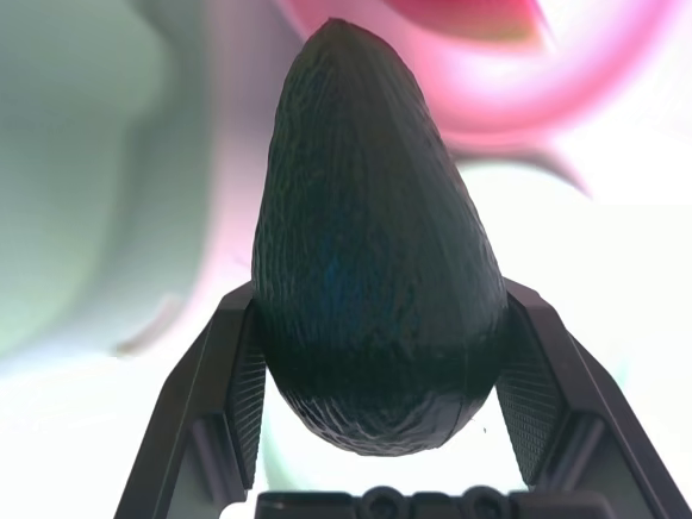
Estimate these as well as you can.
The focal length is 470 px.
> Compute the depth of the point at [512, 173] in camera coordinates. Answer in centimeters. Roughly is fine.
19
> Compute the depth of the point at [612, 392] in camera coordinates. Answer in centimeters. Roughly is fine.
8
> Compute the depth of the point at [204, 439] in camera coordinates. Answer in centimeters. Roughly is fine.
8
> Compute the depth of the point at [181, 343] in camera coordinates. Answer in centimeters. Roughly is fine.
18
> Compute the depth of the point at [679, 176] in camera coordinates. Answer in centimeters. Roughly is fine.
23
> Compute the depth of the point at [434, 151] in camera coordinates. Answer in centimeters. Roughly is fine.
9
